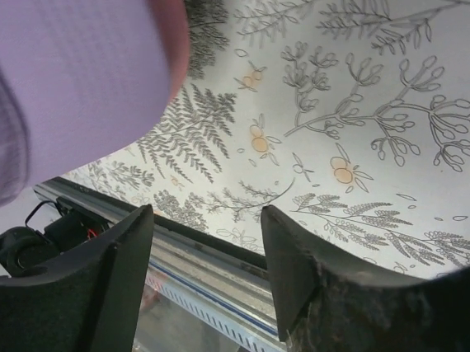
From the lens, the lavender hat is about 137 millimetres away.
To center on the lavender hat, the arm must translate left.
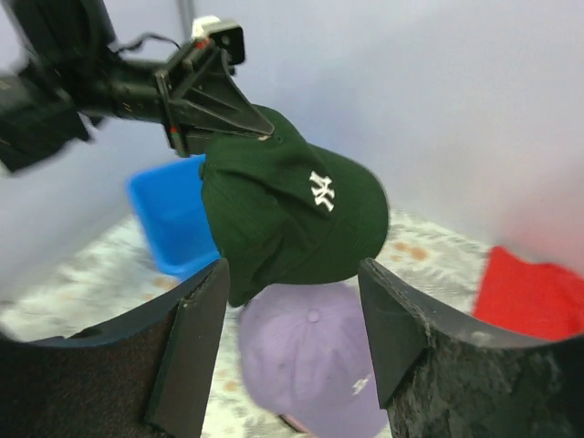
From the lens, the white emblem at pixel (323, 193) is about 320 millimetres away.
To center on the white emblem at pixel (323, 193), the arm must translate right.
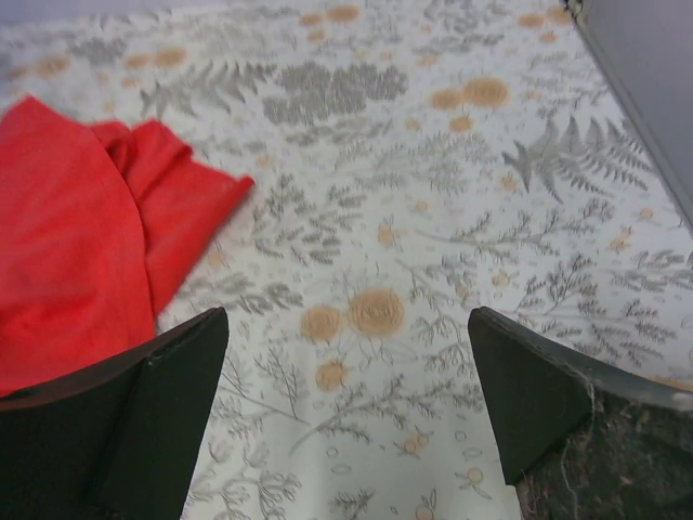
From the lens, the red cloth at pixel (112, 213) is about 354 millimetres away.
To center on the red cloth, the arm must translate left.
